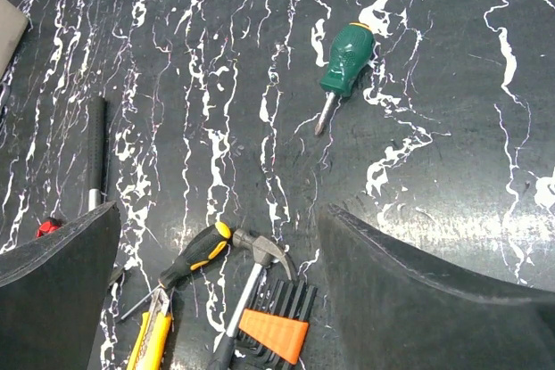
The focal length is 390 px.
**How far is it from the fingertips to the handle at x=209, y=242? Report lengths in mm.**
201

